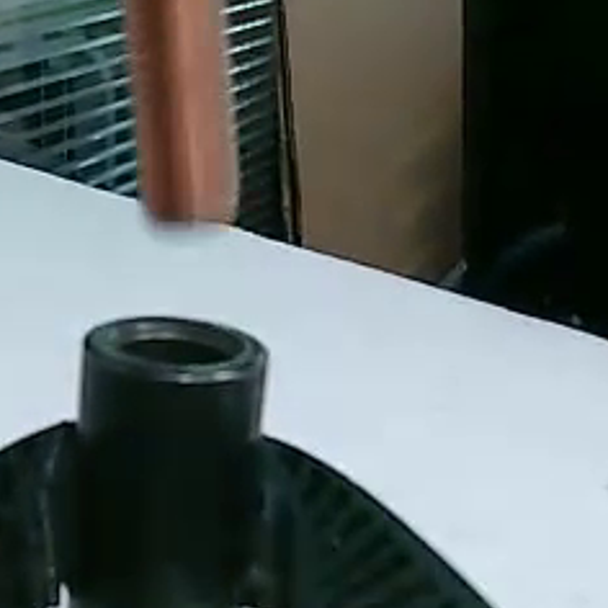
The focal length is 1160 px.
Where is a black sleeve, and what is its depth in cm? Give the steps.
Position in the image: (171, 431)
Edge pixels: (64, 496), (260, 524)
Size in the image = √((260 - 64)² + (524 - 496)²) = 198 px
Actual size ≈ 2.1 cm
Distance from the camera = focal length × actual size / size in the image = 1160 × 2.1 / 198 = 12.3 cm
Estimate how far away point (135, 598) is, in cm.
12.3
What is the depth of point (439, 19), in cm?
150.2
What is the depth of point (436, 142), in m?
1.58
